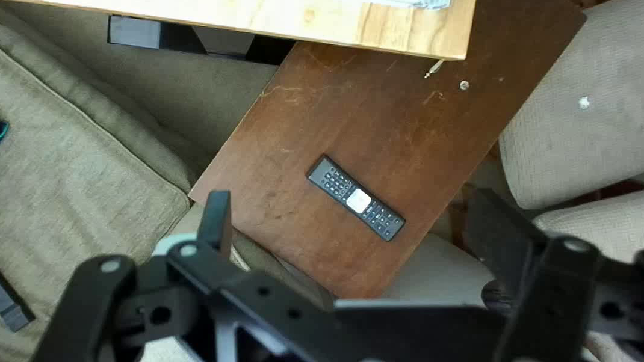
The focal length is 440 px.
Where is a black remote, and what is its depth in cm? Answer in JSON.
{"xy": [328, 175], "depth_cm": 74.5}
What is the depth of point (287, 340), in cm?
7.8
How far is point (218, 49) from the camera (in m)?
0.931
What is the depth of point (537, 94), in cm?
96.1
